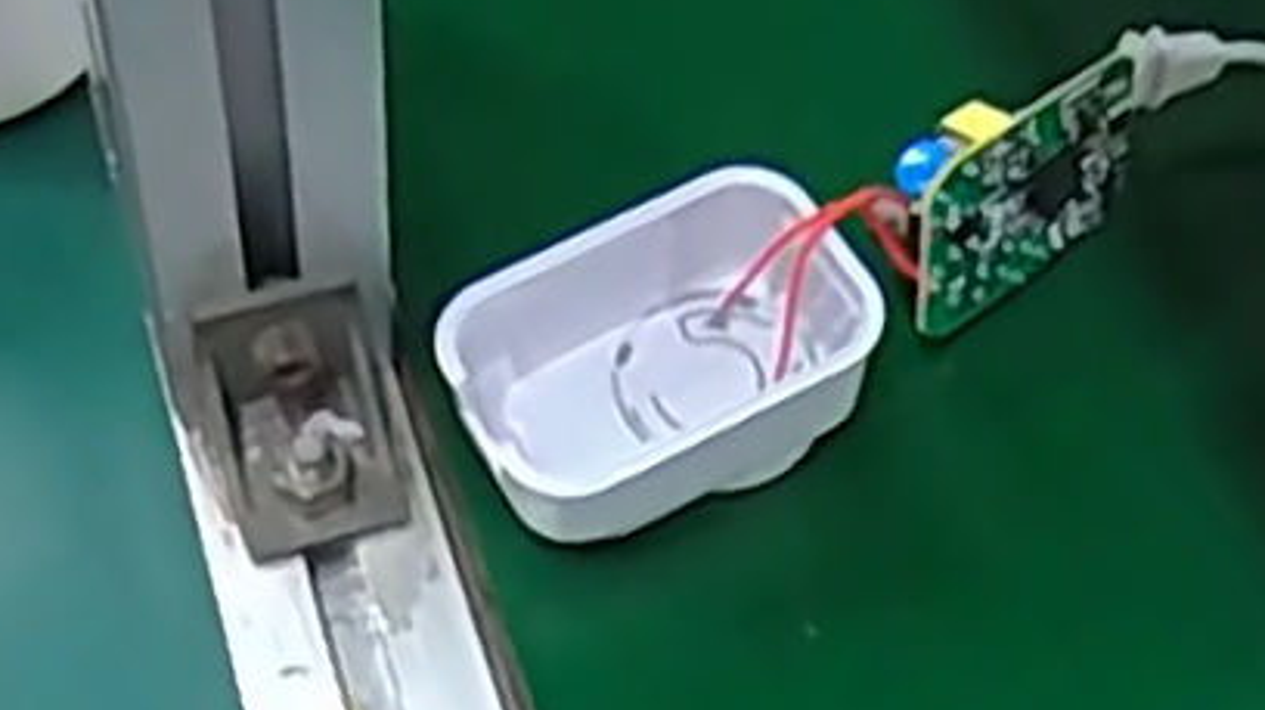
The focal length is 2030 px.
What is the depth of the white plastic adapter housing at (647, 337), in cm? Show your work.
Edge pixels: (477, 453), (870, 269)
True span ≈ 7.5 cm
Span in pixels = √((870 − 477)² + (453 − 269)²) = 434 px
Distance from the camera = focal length × true span / span in pixels = 2030 × 7.5 / 434 = 35.1 cm
